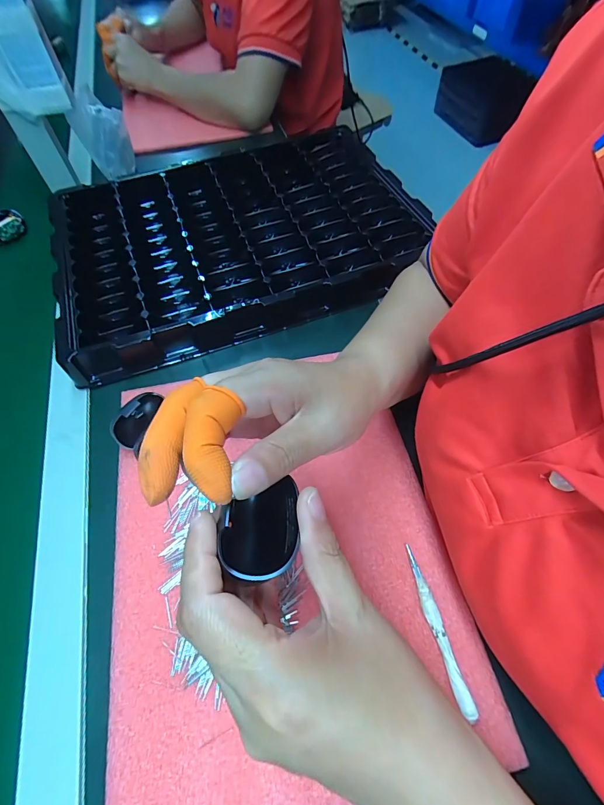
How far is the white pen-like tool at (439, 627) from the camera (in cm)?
27.1
